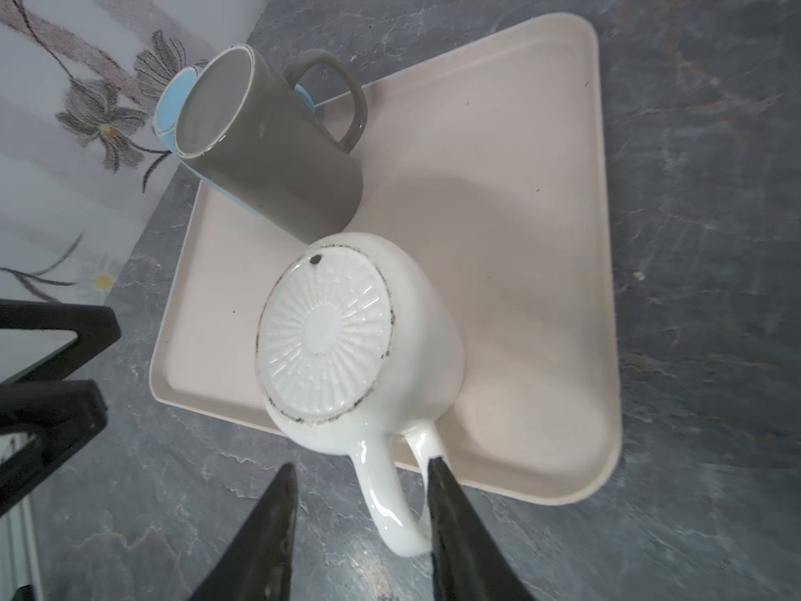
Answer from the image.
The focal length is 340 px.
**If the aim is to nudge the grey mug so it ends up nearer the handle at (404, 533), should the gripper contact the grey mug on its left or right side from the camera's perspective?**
left

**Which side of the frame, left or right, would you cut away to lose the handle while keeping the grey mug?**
right

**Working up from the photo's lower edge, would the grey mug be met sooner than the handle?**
no

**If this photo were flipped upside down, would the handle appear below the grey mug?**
no

